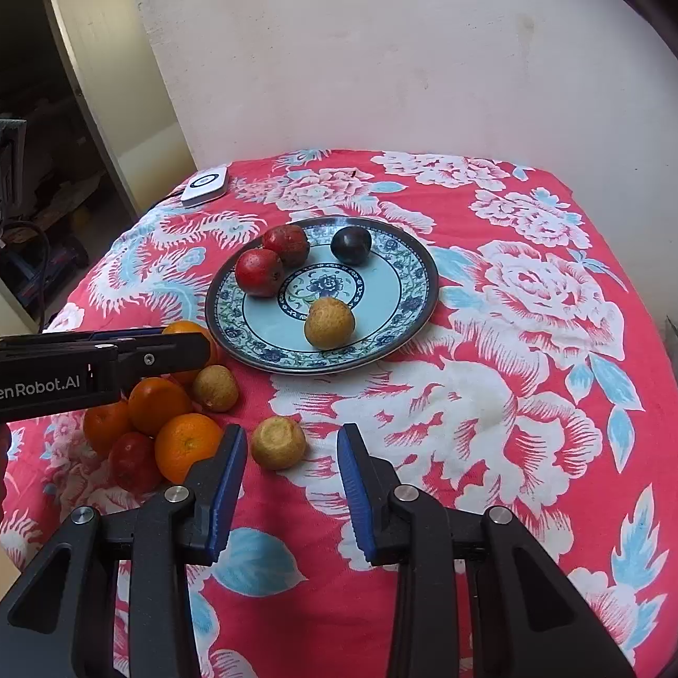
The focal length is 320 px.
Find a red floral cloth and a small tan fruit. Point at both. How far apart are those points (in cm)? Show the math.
Red floral cloth: at (527, 396), depth: about 12.9 cm
Small tan fruit: at (278, 443), depth: about 12.8 cm
Difference in the image plane: about 12.4 cm
Depth difference = 12.9 - 12.8 = 0.1 cm
Total distance = sqrt(difference in the image plane^2 + depth difference^2) = sqrt(12.4^2 + 0.1^2) = 12.4 cm
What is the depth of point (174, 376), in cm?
16.5
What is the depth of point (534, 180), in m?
0.276
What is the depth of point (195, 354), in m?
0.154
